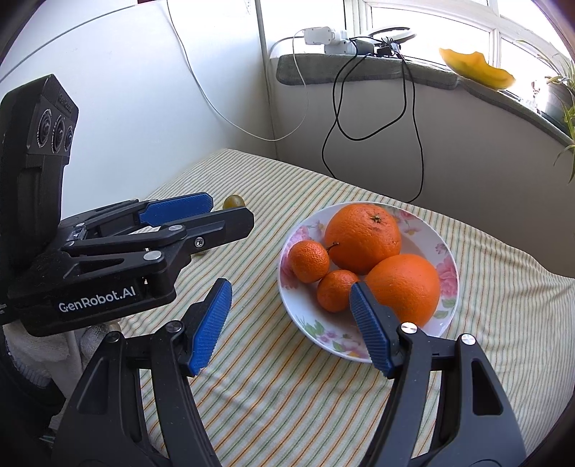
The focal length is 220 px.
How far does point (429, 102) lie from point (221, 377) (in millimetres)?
518

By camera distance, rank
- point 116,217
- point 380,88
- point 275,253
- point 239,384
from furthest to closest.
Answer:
point 380,88
point 275,253
point 239,384
point 116,217

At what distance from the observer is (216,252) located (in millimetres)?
265

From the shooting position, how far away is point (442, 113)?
0.308m

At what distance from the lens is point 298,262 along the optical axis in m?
0.181

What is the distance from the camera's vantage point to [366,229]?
0.183m

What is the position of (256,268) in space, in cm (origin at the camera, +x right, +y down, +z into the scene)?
(-3.5, 4.5, 24.0)

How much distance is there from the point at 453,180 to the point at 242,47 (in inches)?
22.58

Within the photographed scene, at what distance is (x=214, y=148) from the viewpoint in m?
0.481

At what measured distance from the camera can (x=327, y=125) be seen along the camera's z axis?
48.9cm

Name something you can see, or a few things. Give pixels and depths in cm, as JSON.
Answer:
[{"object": "floral-rimmed white plate", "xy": [449, 259], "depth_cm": 18.0}, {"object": "large orange", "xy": [363, 237], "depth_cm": 18.1}]

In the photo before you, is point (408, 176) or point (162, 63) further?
point (408, 176)

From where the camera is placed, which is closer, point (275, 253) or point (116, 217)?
point (116, 217)

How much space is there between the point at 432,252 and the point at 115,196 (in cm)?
50.5

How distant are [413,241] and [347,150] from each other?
347 millimetres

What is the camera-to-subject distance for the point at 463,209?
0.391 metres

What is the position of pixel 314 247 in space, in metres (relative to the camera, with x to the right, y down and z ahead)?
(0.022, 0.016, 0.181)

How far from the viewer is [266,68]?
1.571ft
